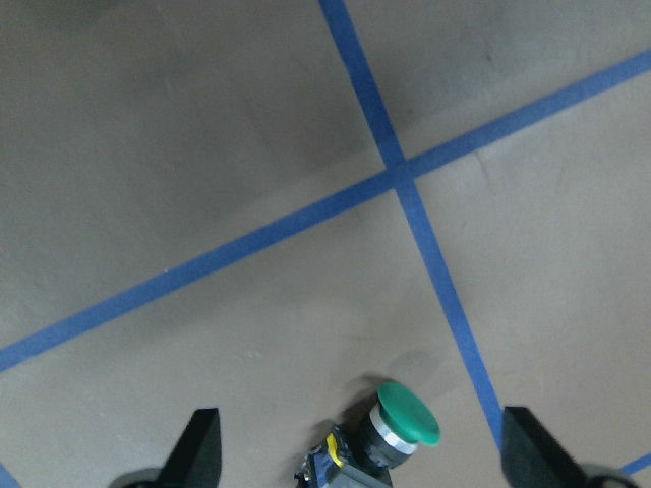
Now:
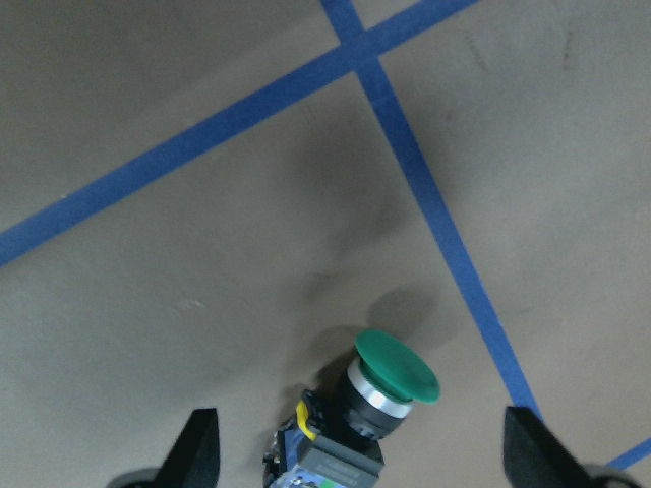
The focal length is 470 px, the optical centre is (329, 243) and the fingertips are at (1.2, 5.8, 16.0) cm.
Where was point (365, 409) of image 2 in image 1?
[382, 445]
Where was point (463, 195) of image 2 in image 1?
[469, 283]
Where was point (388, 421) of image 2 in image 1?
[398, 456]
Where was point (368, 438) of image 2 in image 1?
[383, 468]
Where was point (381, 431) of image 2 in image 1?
[393, 463]
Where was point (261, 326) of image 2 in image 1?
[304, 374]
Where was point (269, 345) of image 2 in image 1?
[308, 388]
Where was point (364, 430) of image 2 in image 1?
[381, 462]
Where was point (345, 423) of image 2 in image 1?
[366, 455]
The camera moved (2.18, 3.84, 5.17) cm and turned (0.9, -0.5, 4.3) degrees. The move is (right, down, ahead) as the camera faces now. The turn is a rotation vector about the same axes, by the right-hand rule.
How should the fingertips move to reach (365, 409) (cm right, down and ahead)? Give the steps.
In image 1: (382, 445)
Lens distortion: small
With the camera's turn undone = (382, 445) rotated by (-0.9, 0.5, -4.3) degrees = (402, 449)
Shift in y = 449 - 409 = 40 px
Pixels from centre = 449 - 243 = 206 px
Depth = (focal length * move down - pixels from centre * move ahead) / shift = (470 * 3.84 - 206 * 5.17) / 40 = (1804.8 - 1065.02) / 40 = 739.78 / 40 = 18.5 cm
Right of the camera = (x - centre x) * depth / focal length = (365 - 329) * 18.5 / 470 = 1.4 cm
Down from the camera = (y - centre y) * depth / focal length = (409 - 243) * 18.5 / 470 = 6.5 cm
Offset = (right, down, depth) - fingertips = (1.4, 6.5, 18.5) - (1.2, 5.8, 16.0) = (0.2, 0.7, 2.5) cm
Is that point where the fingertips would close? no
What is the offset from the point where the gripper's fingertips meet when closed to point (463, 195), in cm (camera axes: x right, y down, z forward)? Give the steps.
In image 1: (469, 283)
Lens distortion: small
With the camera's turn undone = (469, 283) rotated by (-0.9, 0.5, -4.3) degrees = (477, 280)
Shift in y = 280 - 195 = 85 px
Pixels from centre = 280 - 243 = 37 px
Depth = (focal length * move down - pixels from centre * move ahead) / shift = (470 * 3.84 - 37 * 5.17) / 85 = (1804.8 - 191.29) / 85 = 1613.51 / 85 = 19.0 cm
Right of the camera = (x - centre x) * depth / focal length = (463 - 329) * 19.0 / 470 = 5.4 cm
Down from the camera = (y - centre y) * depth / focal length = (195 - 243) * 19.0 / 470 = -1.9 cm
Offset = (right, down, depth) - fingertips = (5.4, -1.9, 19.0) - (1.2, 5.8, 16.0) = (4.2, -7.7, 3.0) cm
Is that point where the fingertips would close? no
